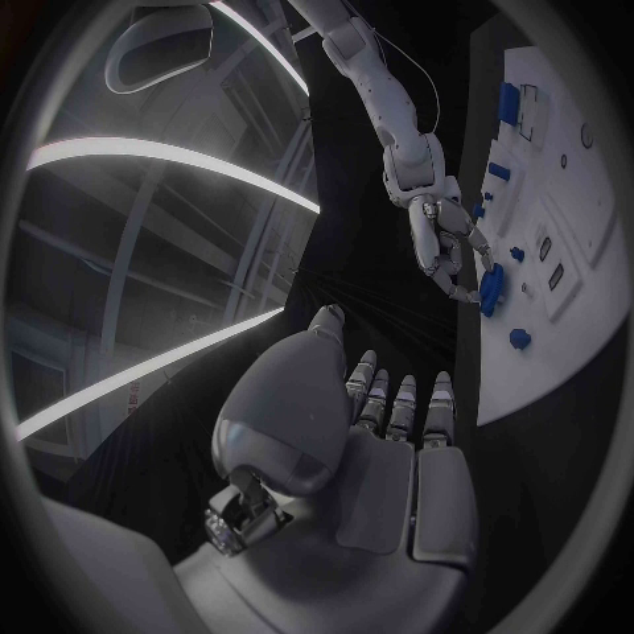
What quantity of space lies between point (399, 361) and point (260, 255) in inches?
77.64

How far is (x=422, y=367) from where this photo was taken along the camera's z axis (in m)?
0.808

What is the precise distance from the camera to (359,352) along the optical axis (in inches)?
36.57

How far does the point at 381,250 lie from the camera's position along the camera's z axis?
1.234 meters

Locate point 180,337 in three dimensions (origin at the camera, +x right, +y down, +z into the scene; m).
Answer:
(-1.813, 0.198, 1.941)

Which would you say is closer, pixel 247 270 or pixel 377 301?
pixel 377 301

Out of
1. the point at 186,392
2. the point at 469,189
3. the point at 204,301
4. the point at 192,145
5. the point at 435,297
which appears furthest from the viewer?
the point at 204,301

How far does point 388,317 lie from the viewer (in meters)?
1.027

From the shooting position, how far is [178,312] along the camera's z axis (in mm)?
1858

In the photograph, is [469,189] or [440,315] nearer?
[469,189]

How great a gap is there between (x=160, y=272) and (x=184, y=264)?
29.1cm

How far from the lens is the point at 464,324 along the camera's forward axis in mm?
305

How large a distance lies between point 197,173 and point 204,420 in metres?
2.104

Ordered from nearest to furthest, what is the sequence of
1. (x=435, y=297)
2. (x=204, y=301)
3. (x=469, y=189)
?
1. (x=469, y=189)
2. (x=435, y=297)
3. (x=204, y=301)

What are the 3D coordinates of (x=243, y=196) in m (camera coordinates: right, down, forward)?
(-1.038, -1.340, 2.135)

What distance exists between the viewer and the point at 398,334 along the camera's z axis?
95.0 cm

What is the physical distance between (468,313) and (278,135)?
9.741 ft

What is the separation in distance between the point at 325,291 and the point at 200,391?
936mm

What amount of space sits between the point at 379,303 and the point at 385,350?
290 millimetres

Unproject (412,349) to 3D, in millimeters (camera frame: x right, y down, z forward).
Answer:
(492, 131, 879)

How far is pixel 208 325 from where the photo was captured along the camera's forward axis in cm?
212.8

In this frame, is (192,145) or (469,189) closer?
(469,189)

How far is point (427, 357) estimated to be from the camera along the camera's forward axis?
832 millimetres
